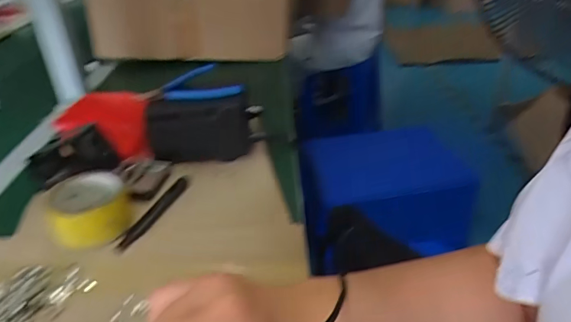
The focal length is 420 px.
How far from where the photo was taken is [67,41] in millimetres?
768

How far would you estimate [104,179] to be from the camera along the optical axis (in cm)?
49.7

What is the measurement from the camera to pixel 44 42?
30.19 inches

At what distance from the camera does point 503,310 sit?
363 millimetres

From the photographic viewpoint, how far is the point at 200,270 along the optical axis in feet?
1.412

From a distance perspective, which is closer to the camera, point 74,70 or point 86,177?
point 86,177

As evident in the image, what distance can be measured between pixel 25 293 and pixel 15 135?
580 millimetres

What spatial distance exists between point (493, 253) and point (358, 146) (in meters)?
1.178

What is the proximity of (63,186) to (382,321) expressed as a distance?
39.5 cm

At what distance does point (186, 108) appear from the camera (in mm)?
563

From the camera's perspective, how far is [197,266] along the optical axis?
431 millimetres

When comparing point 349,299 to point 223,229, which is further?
point 223,229

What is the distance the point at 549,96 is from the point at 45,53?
152.9cm

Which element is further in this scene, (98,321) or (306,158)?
(306,158)

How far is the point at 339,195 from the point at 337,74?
0.594 metres

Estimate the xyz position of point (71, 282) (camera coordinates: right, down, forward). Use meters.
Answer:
(-0.212, 0.120, 0.414)

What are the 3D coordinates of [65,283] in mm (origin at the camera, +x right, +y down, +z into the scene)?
(-219, 122, 413)

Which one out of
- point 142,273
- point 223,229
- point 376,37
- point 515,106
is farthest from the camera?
point 515,106

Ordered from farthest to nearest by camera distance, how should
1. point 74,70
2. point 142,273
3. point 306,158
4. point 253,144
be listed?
point 306,158 → point 74,70 → point 253,144 → point 142,273

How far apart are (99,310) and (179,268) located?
0.081 m

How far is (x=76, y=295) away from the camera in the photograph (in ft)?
1.318

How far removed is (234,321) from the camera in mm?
289

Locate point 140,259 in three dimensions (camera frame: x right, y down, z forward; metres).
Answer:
(-0.148, 0.100, 0.424)
